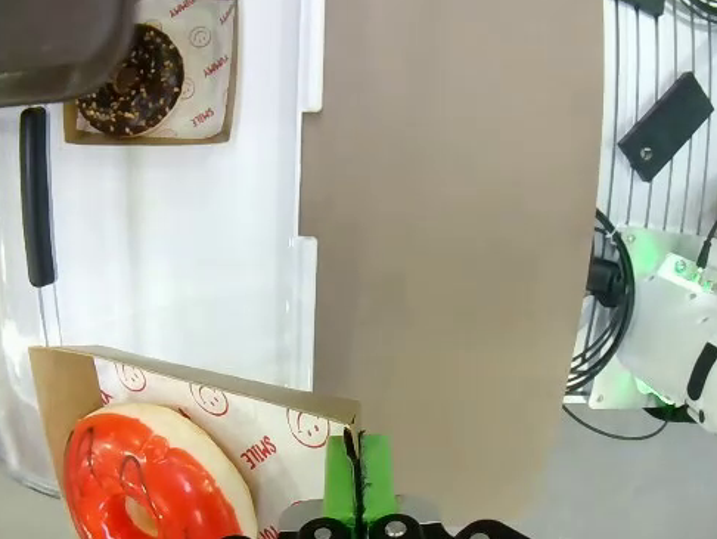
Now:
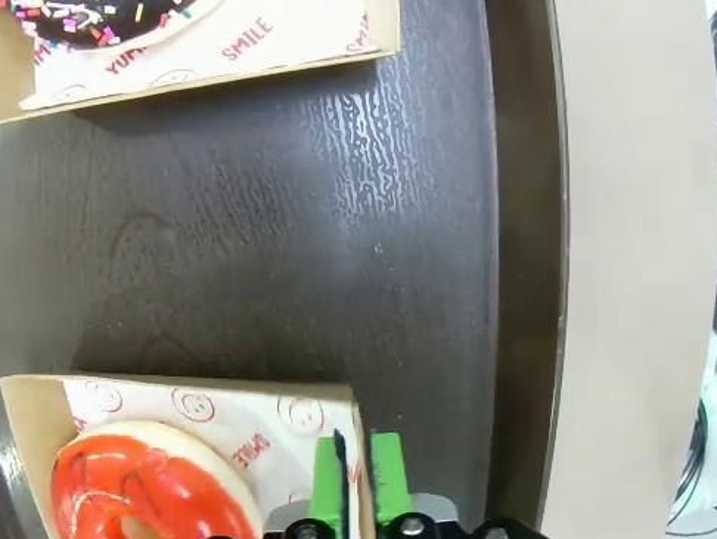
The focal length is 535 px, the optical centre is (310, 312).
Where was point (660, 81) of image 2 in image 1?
out of view
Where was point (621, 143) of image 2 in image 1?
out of view
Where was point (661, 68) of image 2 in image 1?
out of view
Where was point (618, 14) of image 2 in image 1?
out of view
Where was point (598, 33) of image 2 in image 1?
out of view
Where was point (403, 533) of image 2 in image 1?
on the gripper
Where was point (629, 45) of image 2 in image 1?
out of view
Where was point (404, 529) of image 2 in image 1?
on the gripper
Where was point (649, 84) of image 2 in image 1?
out of view
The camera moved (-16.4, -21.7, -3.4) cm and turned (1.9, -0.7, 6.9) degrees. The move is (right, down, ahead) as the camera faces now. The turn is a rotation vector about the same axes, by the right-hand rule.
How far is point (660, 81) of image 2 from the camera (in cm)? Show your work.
Same point in image 1: out of view, so can't triangulate
Depth ~ 36.6 cm
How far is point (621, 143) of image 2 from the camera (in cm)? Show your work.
Same point in image 1: out of view, so can't triangulate
Depth ~ 38.4 cm
